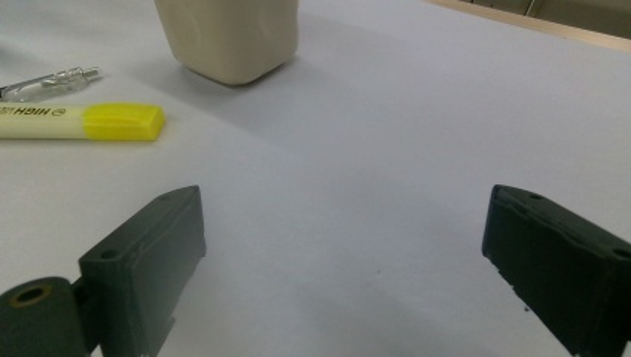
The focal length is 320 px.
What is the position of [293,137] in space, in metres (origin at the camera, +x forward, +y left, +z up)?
(0.199, 0.013, 0.025)

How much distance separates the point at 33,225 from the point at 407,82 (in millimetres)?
243

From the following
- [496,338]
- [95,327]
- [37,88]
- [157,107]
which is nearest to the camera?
[95,327]

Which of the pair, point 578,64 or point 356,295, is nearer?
point 356,295

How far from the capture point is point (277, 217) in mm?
158

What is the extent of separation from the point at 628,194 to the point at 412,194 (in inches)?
4.46

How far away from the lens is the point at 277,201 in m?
0.165

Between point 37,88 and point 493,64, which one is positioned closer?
point 37,88

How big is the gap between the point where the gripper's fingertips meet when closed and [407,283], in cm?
5.3

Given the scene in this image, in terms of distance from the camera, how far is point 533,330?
0.400 feet

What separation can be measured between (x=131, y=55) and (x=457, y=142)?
0.264m

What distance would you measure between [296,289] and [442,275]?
0.204ft

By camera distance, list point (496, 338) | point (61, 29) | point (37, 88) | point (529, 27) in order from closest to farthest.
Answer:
point (496, 338) → point (37, 88) → point (61, 29) → point (529, 27)

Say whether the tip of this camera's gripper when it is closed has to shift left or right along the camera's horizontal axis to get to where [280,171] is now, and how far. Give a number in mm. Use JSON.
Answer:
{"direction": "left", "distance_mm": 28}

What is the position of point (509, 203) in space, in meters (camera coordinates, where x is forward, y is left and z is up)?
(0.084, -0.051, -0.007)

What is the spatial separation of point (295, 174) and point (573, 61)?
266 millimetres

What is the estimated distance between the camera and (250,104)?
0.729ft

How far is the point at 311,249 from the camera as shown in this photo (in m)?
0.146

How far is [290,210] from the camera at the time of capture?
161 millimetres

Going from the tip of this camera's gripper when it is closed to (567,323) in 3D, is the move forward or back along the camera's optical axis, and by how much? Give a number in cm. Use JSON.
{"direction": "back", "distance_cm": 4.4}

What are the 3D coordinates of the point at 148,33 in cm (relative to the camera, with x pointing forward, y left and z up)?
(29.9, 15.5, 13.4)

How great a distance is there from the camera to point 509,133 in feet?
0.668

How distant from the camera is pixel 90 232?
5.94 inches

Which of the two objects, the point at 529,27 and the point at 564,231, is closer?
the point at 564,231

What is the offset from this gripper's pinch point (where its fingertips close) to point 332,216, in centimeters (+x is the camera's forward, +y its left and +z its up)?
(4.6, 0.0, -1.2)

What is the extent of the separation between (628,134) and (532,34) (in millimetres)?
151

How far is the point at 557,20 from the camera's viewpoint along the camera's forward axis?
1165 mm
